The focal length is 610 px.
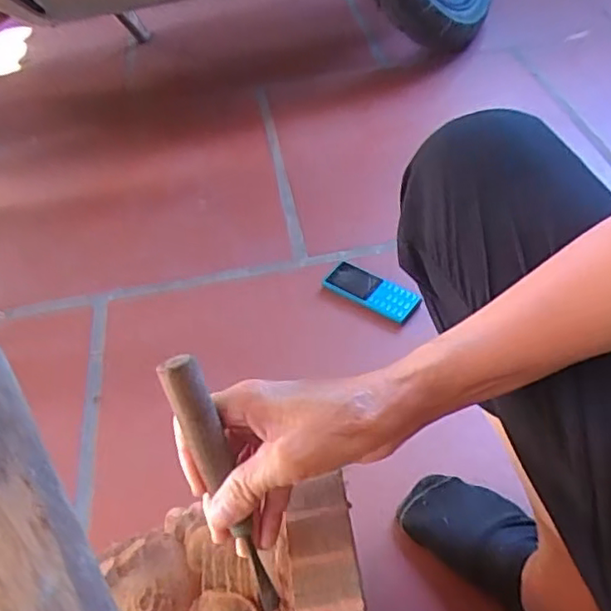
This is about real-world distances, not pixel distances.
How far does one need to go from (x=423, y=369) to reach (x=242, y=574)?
0.588 ft

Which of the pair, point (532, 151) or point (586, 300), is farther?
point (532, 151)

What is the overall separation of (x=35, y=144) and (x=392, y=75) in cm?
68.7

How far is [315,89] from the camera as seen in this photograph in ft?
3.854

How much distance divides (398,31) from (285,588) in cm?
105.3

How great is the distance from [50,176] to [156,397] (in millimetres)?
516

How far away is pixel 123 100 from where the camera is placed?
1401 millimetres

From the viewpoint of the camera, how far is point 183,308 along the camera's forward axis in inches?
30.92

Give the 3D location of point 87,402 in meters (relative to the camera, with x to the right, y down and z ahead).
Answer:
(-0.264, 0.117, 0.737)

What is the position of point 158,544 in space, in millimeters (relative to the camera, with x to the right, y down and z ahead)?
(-104, 169, 431)

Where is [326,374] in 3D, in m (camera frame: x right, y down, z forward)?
(0.027, 0.088, 0.773)

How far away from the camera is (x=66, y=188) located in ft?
3.415

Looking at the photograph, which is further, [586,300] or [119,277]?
[119,277]

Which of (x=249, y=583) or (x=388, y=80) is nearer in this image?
(x=249, y=583)

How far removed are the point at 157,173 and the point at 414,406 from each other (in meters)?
0.788

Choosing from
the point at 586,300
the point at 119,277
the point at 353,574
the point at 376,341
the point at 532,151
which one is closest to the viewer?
the point at 586,300

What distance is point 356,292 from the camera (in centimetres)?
80.6

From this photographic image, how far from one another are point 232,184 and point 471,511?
65.6 cm

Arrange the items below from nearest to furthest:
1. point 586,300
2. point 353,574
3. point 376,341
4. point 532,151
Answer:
point 586,300 → point 353,574 → point 532,151 → point 376,341

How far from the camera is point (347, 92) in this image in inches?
47.01

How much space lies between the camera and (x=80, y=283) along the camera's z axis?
94.3 centimetres

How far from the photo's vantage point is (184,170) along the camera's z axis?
102.4cm

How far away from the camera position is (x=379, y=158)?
984mm
